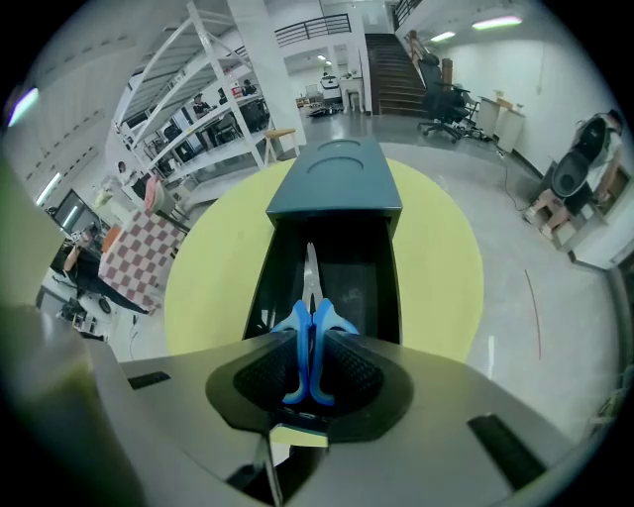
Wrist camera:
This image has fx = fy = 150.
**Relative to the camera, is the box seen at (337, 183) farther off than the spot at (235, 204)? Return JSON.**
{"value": false}

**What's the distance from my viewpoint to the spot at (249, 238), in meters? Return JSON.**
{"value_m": 0.252}

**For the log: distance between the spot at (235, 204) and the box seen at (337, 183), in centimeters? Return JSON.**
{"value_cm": 27.8}

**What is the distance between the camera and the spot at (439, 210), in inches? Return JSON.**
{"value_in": 7.8}

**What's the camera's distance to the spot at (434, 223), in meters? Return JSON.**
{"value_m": 0.189}

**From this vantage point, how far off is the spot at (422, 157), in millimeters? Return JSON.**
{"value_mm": 1236}

